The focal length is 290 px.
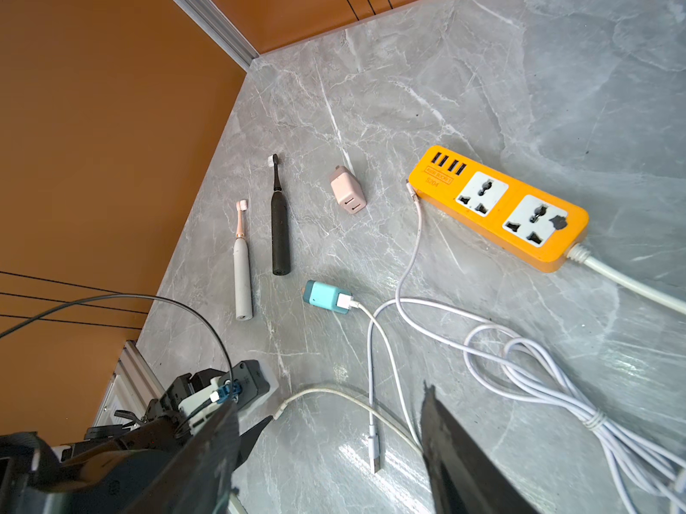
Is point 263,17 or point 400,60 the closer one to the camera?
point 400,60

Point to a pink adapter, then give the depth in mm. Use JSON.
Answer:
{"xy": [347, 191], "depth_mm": 360}

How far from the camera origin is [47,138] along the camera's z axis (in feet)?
1.622

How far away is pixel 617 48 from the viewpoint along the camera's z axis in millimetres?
277

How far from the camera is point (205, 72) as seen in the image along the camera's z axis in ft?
2.194

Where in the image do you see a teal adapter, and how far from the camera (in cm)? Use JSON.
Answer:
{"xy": [325, 296], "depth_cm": 34.7}

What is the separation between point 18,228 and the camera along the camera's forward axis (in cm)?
49.3

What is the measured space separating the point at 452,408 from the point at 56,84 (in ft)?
2.537

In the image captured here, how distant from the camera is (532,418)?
241 millimetres

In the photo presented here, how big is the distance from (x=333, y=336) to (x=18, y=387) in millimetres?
670

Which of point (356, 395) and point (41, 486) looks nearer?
point (41, 486)

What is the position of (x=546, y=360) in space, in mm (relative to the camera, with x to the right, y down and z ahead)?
(158, 75, 233)

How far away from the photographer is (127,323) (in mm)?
665

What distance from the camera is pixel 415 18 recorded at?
0.431 m

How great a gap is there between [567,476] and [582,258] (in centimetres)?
15.3

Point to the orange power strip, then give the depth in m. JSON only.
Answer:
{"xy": [503, 209], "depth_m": 0.264}

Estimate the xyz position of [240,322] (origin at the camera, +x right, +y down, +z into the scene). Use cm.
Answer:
(-16.9, 9.9, 46.6)

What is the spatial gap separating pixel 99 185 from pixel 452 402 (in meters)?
0.716

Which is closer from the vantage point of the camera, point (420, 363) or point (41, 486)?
point (41, 486)

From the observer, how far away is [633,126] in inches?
10.02
